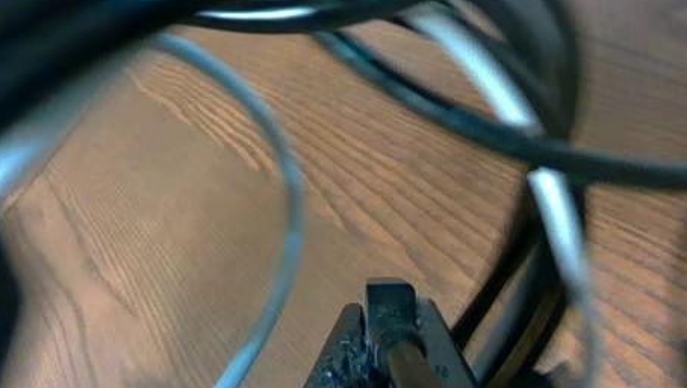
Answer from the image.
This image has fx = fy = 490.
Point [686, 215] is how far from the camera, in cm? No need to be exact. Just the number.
26

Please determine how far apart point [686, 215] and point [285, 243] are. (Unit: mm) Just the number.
291

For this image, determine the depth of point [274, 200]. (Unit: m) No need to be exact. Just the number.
0.46

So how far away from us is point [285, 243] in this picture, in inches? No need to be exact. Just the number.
17

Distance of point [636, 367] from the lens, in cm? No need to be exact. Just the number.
24

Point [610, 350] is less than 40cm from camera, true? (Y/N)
Y.

